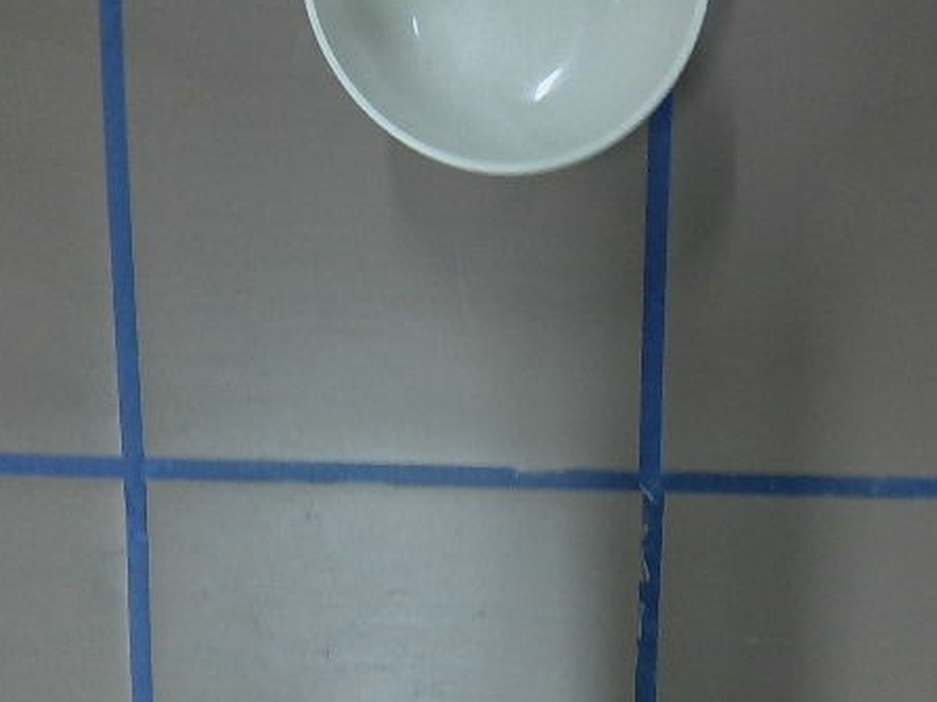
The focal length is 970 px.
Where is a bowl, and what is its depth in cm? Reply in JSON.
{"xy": [506, 63], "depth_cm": 42.0}
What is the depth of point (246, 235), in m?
0.431
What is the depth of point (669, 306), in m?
0.437
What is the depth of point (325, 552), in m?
0.453
